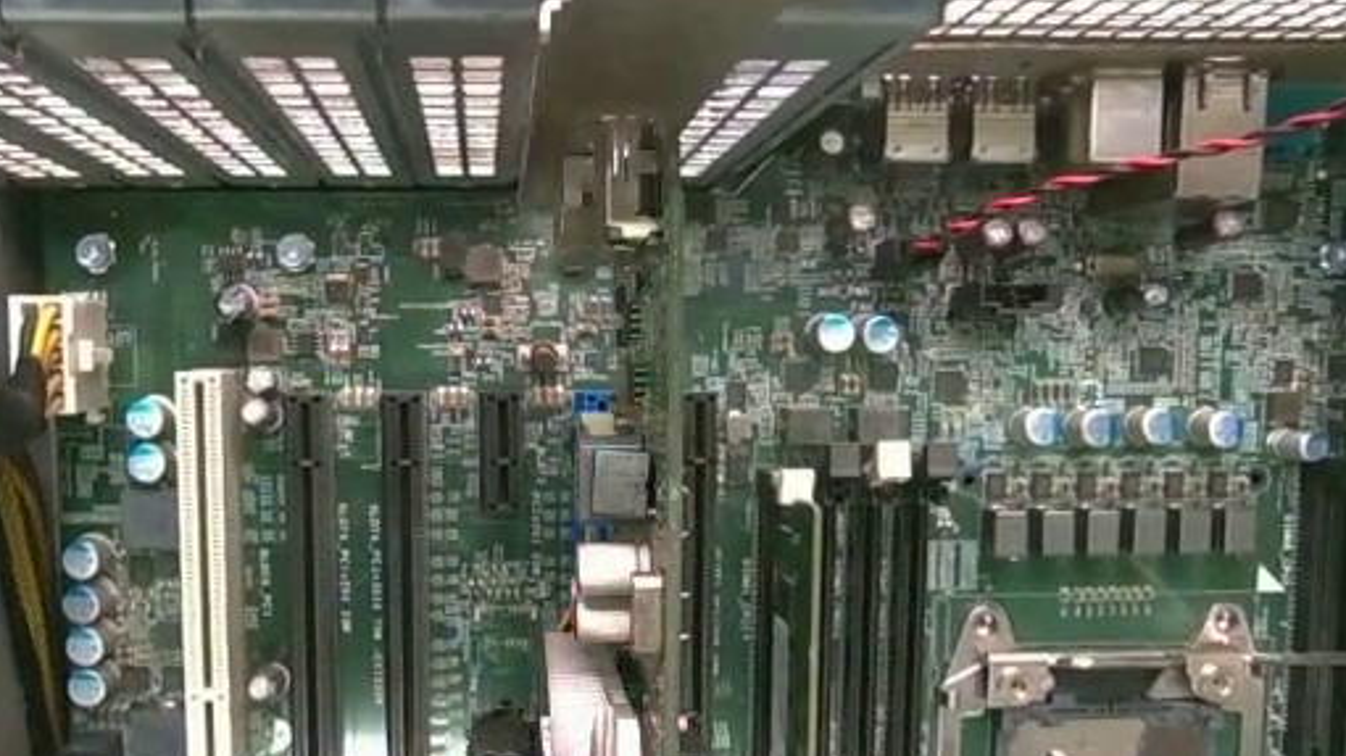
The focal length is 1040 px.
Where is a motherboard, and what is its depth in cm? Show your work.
Location: (994, 462)
Endpoints: (59, 465), (1297, 549)
Size in pixels = √((1297 − 59)² + (549 − 465)²) = 1241 px
Actual size ≈ 27.5 cm
Distance = focal length × actual size / size in pixels = 1040 × 27.5 / 1241 = 23.0 cm
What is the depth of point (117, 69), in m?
0.130
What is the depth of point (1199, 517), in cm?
22.4
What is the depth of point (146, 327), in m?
0.219
